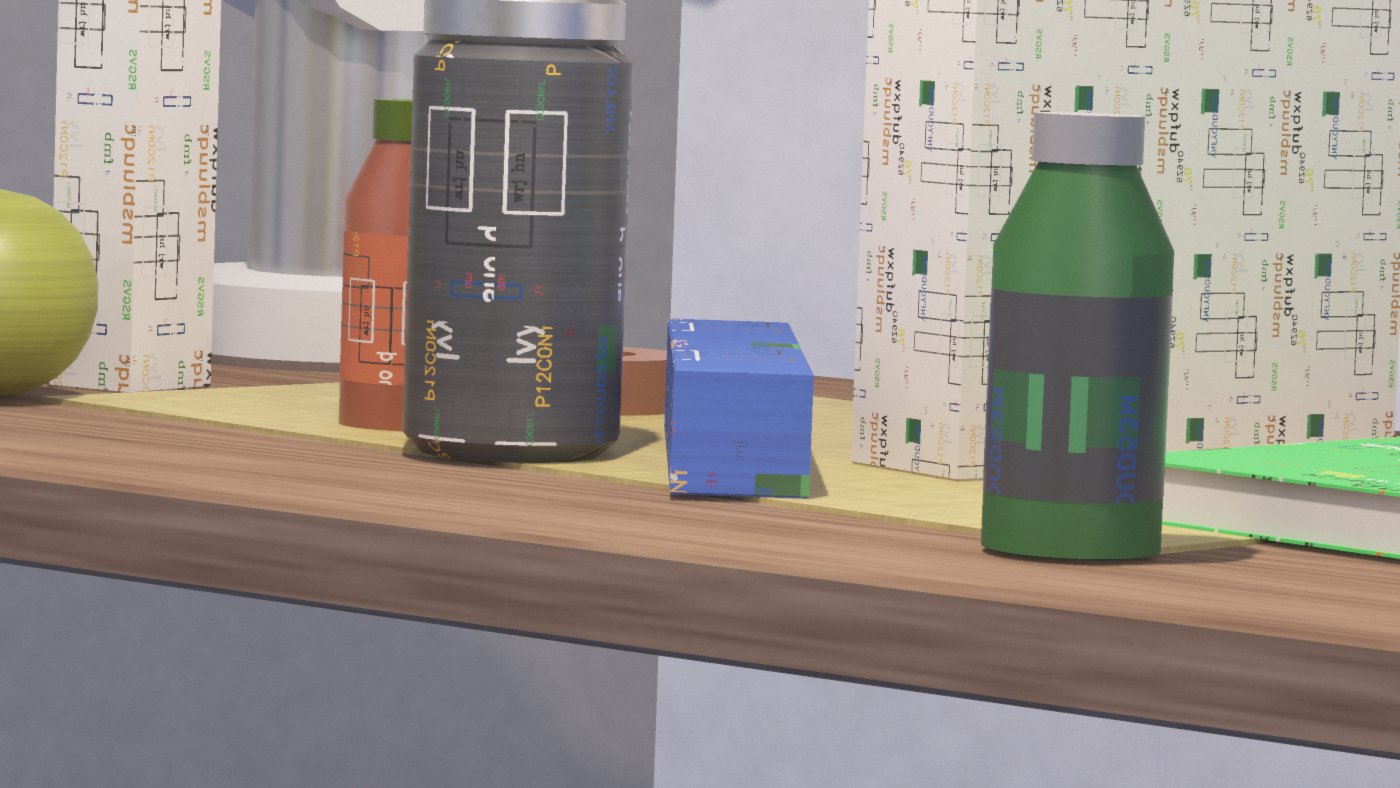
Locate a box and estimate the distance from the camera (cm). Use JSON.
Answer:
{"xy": [737, 409], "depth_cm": 134.2}

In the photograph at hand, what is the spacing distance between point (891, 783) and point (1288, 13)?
0.692 metres

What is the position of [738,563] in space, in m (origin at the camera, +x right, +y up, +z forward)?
(0.010, -0.045, 1.207)

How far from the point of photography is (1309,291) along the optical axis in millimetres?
1488

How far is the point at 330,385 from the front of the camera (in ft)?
5.460

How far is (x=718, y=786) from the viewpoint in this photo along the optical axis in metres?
2.144

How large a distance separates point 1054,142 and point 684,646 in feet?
0.548

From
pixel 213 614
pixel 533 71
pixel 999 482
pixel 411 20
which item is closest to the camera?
pixel 999 482

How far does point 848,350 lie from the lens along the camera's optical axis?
2089mm

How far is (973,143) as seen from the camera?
55.13 inches

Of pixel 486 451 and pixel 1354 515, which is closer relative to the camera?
pixel 1354 515

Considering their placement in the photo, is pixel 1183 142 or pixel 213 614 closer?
pixel 1183 142

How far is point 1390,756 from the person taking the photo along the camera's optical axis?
1098 millimetres

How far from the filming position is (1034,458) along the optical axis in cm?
122.4

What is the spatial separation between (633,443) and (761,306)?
0.629 m

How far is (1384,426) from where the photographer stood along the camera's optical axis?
4.964 feet

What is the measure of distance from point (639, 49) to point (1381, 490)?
296.7 cm

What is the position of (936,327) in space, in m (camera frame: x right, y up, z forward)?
(0.073, 0.021, 1.415)
